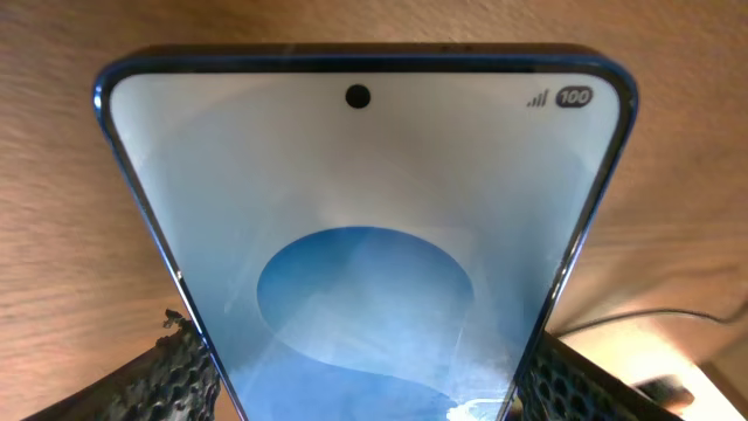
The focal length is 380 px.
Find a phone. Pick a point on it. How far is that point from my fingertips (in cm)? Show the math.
Where the fingertips would meet: pixel (371, 345), depth ≈ 9.5 cm
Phone: pixel (367, 180), depth ≈ 6.0 cm
Forward = object depth − fingertip depth = 6.0 − 9.5 = -3.5 cm
Right of the fingertips ≈ 0.0 cm
Down from the fingertips ≈ -3.9 cm
Distance = √(forward² + right² + down²) = √((-3.5)² + 0.0² + (-3.9)²) = 5.2 cm
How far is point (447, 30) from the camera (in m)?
0.117
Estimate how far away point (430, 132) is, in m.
0.056
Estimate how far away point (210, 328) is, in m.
0.083
